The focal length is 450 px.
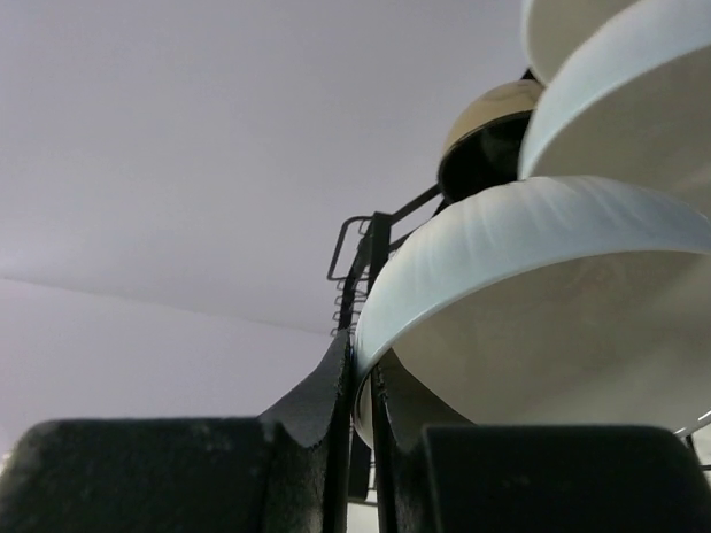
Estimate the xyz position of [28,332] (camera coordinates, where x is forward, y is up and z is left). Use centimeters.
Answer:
(101.9, -14.8, 73.4)

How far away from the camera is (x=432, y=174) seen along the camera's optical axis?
23.89 inches

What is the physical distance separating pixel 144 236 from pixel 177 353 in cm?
34.6

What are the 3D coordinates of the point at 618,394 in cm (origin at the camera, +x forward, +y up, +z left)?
(16.2, -4.7, -9.7)

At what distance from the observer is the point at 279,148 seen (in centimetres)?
60.0

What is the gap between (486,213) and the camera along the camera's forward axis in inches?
4.27

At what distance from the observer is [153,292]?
1.048 meters

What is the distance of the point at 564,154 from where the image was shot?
0.506ft

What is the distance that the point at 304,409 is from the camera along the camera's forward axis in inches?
3.22

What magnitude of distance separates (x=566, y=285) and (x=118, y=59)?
541mm

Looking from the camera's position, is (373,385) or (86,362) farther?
(86,362)

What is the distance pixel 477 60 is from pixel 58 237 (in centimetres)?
82.7

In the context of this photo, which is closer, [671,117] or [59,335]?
[671,117]

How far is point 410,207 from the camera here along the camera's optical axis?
0.445 m

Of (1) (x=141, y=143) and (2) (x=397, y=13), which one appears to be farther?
(1) (x=141, y=143)

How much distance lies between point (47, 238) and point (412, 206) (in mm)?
790

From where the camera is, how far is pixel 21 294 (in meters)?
1.052

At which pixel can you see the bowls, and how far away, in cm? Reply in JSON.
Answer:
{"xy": [634, 101], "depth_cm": 13.2}

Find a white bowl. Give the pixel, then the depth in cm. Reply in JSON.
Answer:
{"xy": [542, 290], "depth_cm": 16.5}
